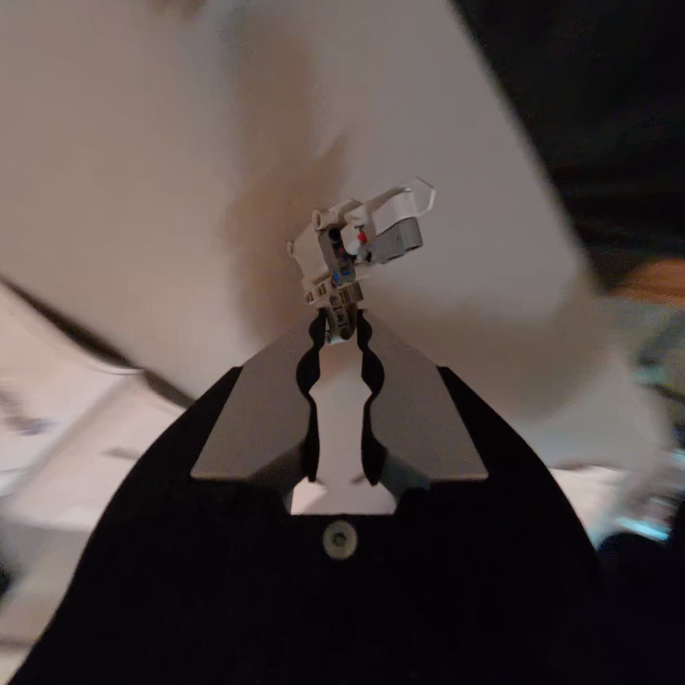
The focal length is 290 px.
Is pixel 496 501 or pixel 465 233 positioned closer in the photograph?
pixel 496 501

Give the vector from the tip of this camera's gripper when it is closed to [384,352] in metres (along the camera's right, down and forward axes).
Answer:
(0.015, 0.018, -0.050)

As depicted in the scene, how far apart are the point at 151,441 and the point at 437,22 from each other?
0.327 metres

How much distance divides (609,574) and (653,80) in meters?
0.501

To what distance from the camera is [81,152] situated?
0.152 meters

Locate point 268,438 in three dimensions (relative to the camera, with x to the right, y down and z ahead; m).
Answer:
(-0.019, 0.024, 0.072)

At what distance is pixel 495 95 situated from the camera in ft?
0.641

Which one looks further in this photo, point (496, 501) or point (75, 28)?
point (75, 28)

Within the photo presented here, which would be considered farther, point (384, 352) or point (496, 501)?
point (384, 352)

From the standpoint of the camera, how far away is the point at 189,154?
164 millimetres

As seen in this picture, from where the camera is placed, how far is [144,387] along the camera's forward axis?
188 mm

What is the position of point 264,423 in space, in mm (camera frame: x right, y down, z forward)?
(-21, 21, 76)

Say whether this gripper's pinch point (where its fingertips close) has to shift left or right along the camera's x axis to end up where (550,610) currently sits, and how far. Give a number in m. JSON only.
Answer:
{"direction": "right", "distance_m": 0.031}

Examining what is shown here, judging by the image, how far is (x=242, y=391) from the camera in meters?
0.086

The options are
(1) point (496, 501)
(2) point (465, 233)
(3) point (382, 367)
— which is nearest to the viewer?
(1) point (496, 501)

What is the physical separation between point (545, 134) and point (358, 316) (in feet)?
0.677

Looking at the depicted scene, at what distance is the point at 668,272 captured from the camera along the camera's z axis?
56.8cm

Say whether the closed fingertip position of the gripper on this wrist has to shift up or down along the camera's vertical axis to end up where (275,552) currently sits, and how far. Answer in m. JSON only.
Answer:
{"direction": "down", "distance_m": 0.050}

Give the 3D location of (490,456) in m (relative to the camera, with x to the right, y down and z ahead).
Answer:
(0.035, 0.027, 0.069)

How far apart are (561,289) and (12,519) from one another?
1.594 ft

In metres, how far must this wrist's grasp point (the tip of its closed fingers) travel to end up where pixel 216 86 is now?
0.143

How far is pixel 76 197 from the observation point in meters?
0.158

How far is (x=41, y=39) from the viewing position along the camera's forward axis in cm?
13.5

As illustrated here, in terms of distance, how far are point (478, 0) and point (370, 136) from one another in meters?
0.092

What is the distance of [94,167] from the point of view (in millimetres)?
155

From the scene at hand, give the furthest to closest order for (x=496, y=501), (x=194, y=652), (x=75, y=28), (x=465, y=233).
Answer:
(x=465, y=233), (x=75, y=28), (x=496, y=501), (x=194, y=652)

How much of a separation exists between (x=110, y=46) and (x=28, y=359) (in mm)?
170
